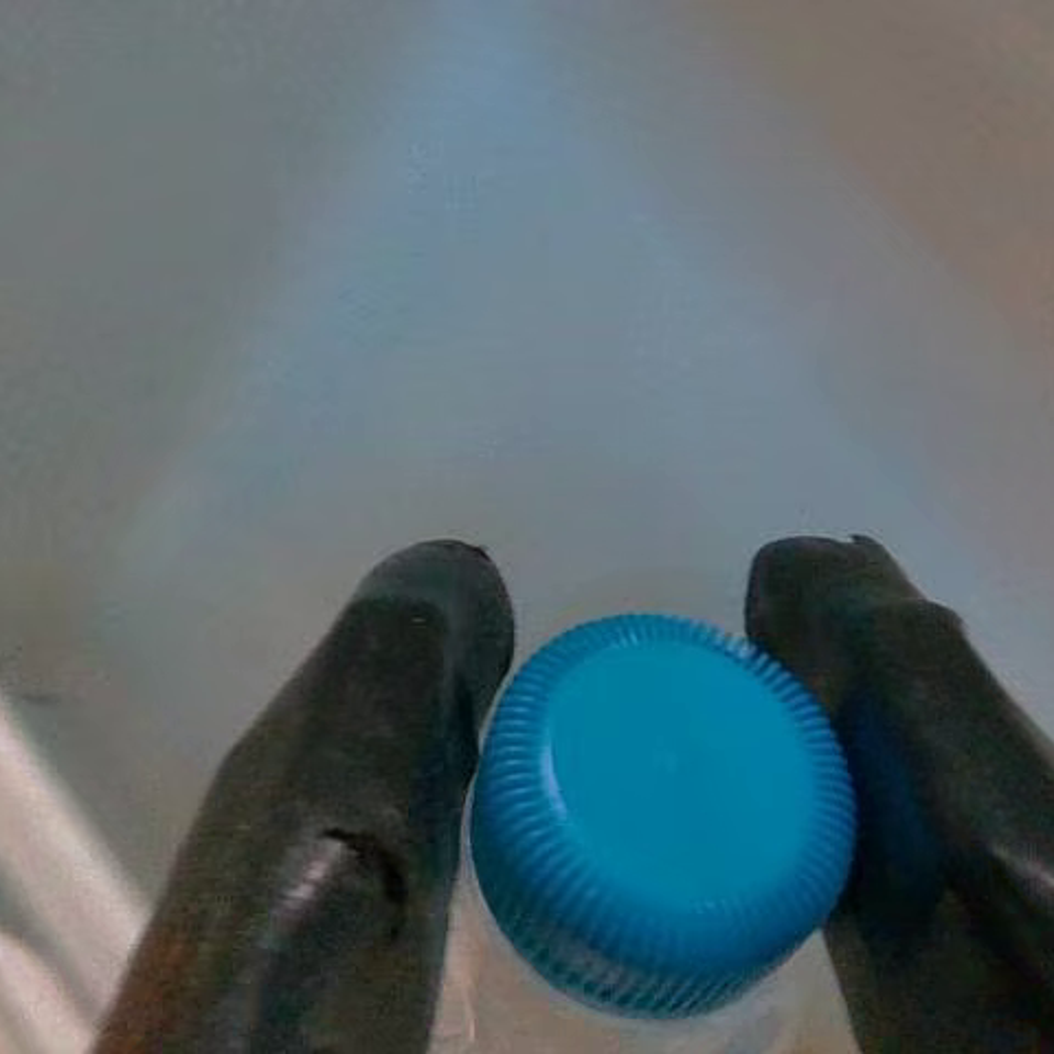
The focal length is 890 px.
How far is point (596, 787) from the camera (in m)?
0.068
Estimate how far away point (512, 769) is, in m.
0.069
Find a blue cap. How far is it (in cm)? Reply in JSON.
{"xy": [664, 813], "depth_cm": 6.7}
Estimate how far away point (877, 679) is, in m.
0.070
